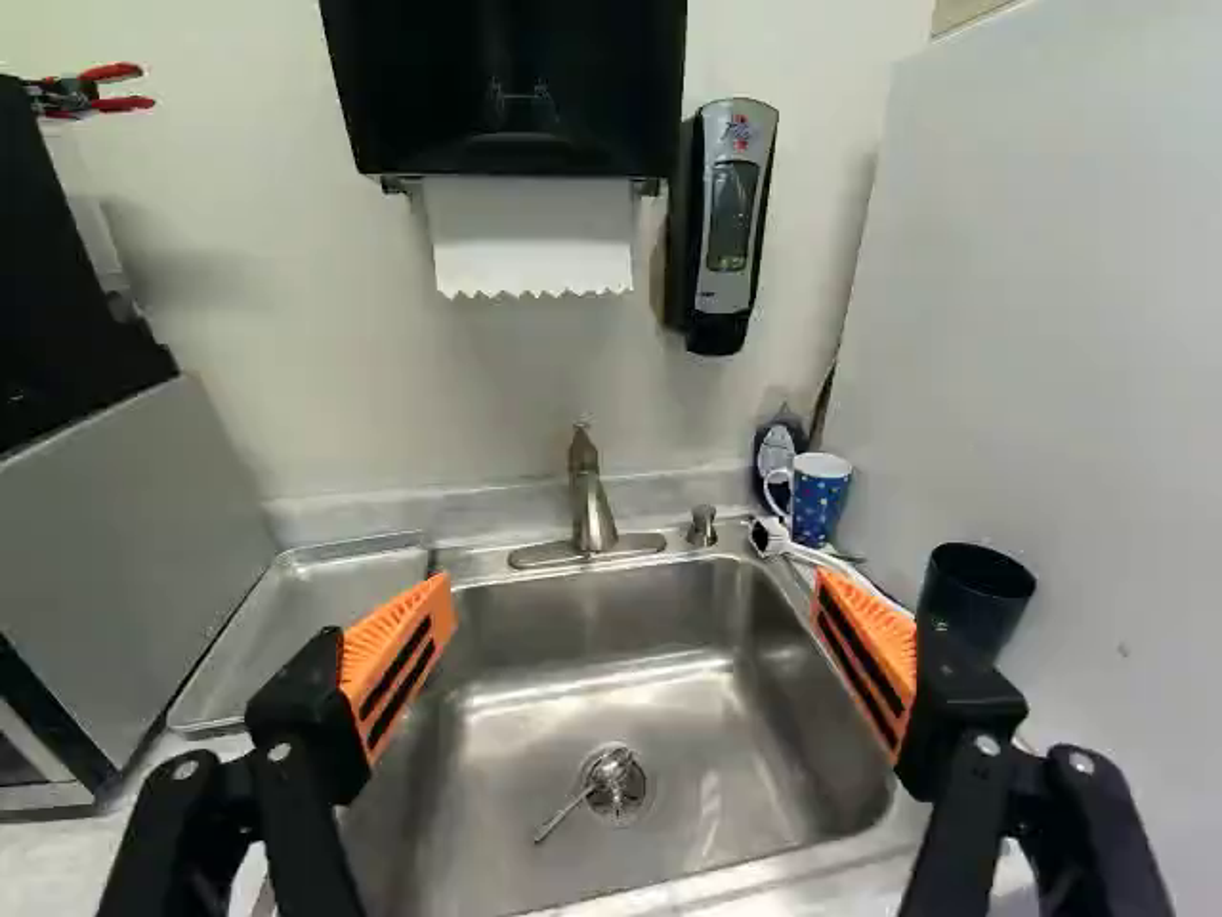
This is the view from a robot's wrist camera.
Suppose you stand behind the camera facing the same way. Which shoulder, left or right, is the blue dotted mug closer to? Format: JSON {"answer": "right"}
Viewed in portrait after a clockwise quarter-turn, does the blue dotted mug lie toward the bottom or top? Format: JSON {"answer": "bottom"}
